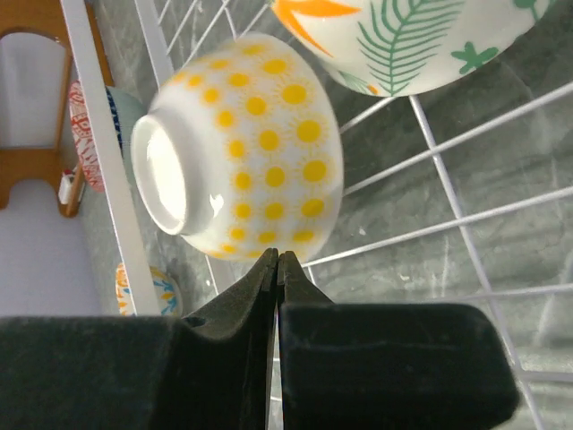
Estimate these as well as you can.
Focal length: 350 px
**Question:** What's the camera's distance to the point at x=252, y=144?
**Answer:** 0.135 m.

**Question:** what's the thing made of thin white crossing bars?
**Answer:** It's a white wire rack.

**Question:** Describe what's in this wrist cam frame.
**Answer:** A white bowl with a yellow pattern is tipped on its side in a white wire rack above a grey surface, with a leaf-patterned bowl next to it, more patterned dishes beyond the rack and dark gripper fingers at the bottom.

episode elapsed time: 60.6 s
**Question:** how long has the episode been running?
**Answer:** It has been running for 60.6 s.

